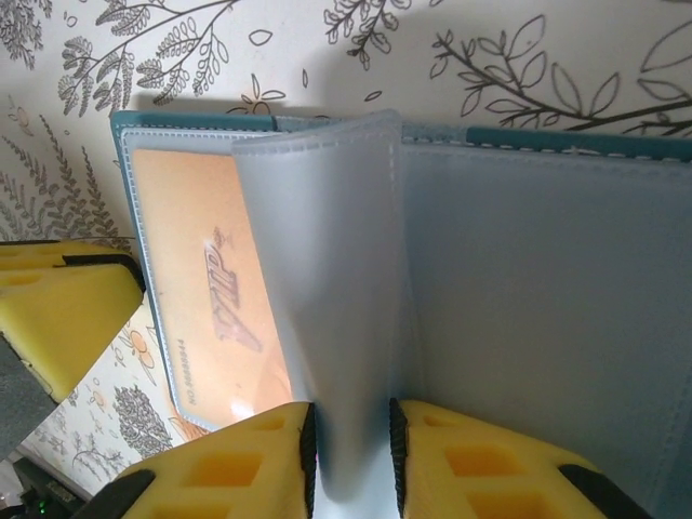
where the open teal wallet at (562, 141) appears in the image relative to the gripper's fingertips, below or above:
Above
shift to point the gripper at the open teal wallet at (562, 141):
Right: 32 millimeters, up: 61 millimeters
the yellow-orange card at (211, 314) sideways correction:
Left: 39 millimeters
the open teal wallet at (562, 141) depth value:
64 millimeters
